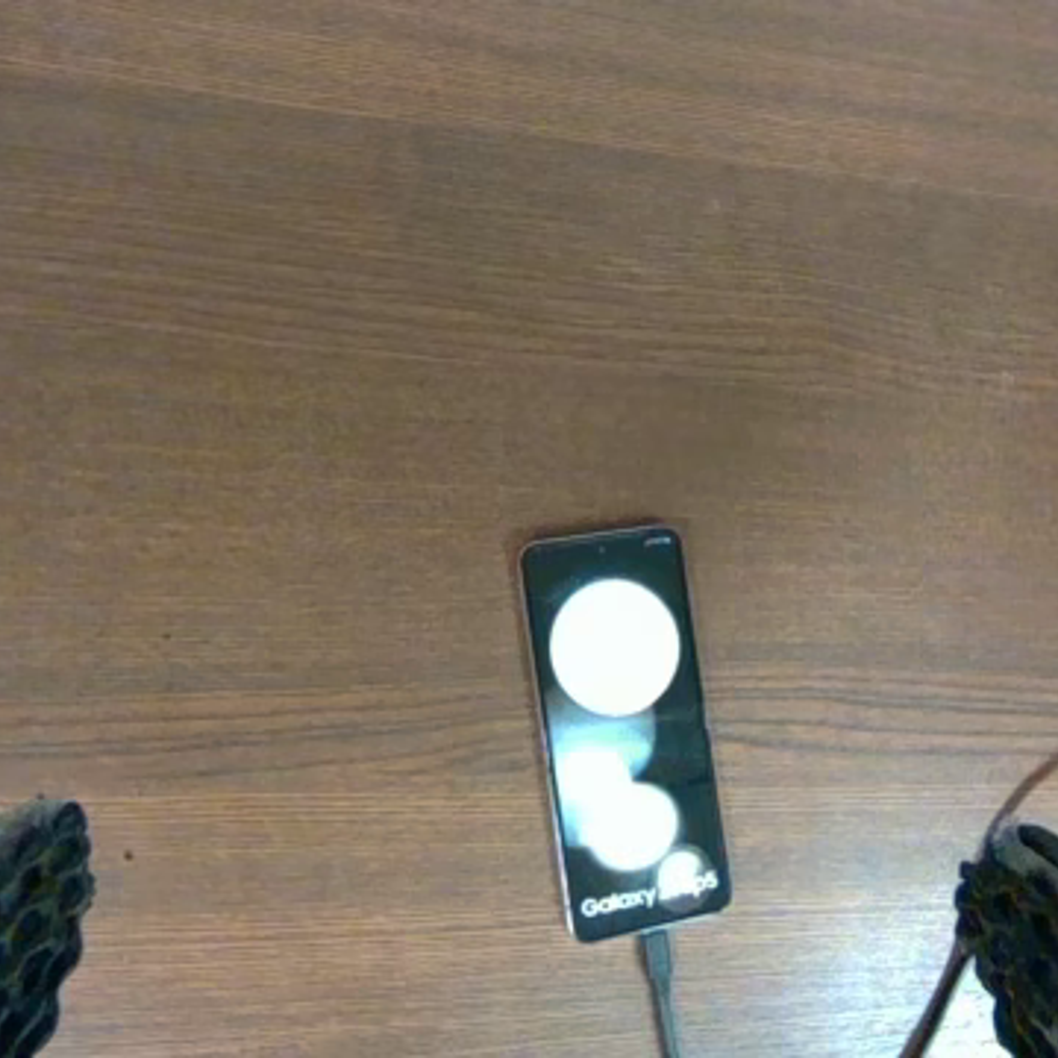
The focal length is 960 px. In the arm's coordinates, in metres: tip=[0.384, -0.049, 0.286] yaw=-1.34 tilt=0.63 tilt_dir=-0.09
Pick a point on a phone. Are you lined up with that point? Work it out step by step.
Phone: pixel (601, 577)
Where the gripper would land if lowered straight down: (378, 711)
Gap right in the image ≈ 0.090 m
Gap up in the image ≈ 0.055 m
Image right, in the arm's axes = (cos(yaw), sin(yaw)) = (cos(-1.34), sin(-1.34)) = (0.229, -0.973)
Image up, in the arm's axes = (-sin(yaw), cos(yaw)) = (0.973, 0.229)
Move = gap right × image right + gap up × image up = 0.090 × (0.229, -0.973) + 0.055 × (0.973, 0.229) = (0.074, -0.075) m
New position = tip + move = (0.384, -0.049) + (0.074, -0.075) = (0.458, -0.124) m
Length of the move = √(0.074² + (-0.075)²) = 0.105 m
Lined up (within 0.02 m)? 0.105 ≥ 0.02, so no
